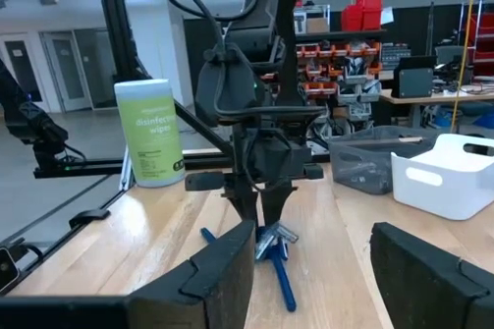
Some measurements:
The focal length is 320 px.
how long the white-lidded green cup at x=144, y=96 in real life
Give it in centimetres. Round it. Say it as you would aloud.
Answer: Twenty-one centimetres
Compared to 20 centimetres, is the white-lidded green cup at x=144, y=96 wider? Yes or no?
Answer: No
